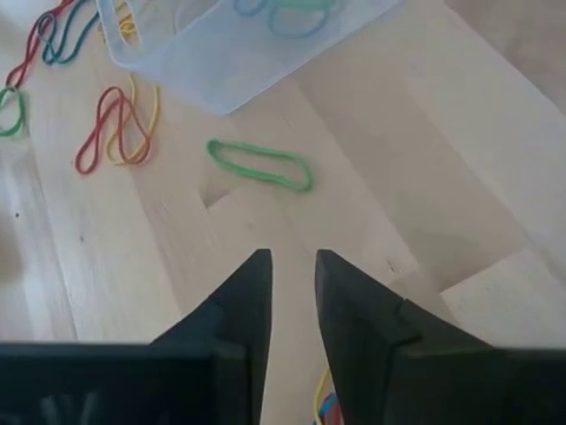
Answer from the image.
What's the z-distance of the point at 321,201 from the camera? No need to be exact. Roughly 23 centimeters.
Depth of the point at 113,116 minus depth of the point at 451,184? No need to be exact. Roughly 11 centimeters.
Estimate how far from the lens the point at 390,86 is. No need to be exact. Roughly 22 centimeters.
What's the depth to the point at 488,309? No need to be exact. Roughly 18 centimeters.
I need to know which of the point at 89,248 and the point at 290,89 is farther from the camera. The point at 89,248.
